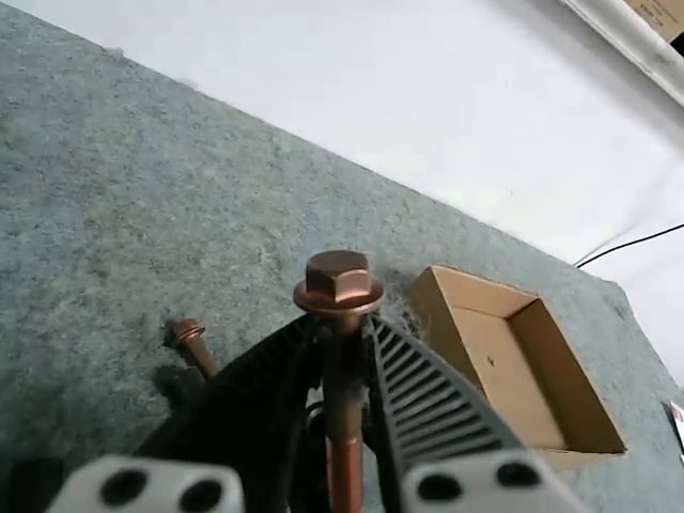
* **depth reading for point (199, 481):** 74 millimetres.
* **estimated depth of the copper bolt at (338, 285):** 109 millimetres.
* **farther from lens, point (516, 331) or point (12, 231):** Point (516, 331).
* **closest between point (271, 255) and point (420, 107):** Point (271, 255).
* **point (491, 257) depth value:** 584 millimetres.
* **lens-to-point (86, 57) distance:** 394 millimetres.
